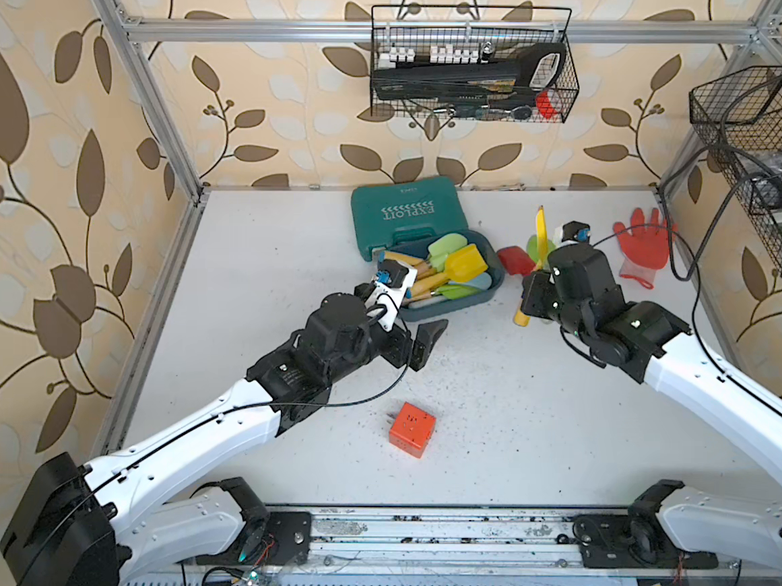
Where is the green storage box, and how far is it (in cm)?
(397, 216), 110.8 cm
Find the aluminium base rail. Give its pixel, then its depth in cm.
(454, 540), 76.3 cm
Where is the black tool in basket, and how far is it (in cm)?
(518, 74), 82.1 cm
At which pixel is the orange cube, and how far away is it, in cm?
(412, 430), 80.8 cm
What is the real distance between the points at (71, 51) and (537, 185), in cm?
100.7
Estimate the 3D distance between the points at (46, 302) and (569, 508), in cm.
88.4
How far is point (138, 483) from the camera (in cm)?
43.9
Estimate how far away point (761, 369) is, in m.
0.96
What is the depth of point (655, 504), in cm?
65.1
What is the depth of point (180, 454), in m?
0.47
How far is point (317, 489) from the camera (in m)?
0.81
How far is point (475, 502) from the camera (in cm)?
79.7
